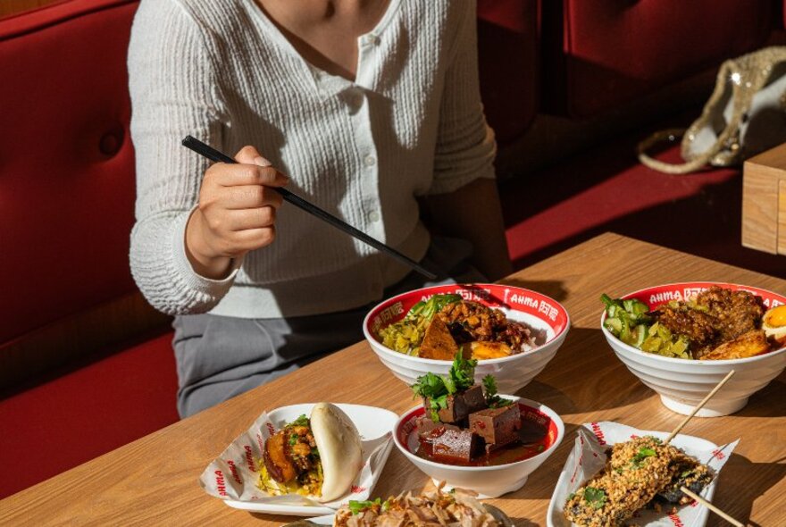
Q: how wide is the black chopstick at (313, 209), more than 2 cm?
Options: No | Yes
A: No
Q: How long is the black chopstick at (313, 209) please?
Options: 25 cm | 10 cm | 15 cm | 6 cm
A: 25 cm
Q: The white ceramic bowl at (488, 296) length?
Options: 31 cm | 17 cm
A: 17 cm
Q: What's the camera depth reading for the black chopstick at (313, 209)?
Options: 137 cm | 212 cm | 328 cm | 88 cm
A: 137 cm
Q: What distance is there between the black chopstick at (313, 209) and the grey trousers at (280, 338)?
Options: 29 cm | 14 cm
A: 29 cm
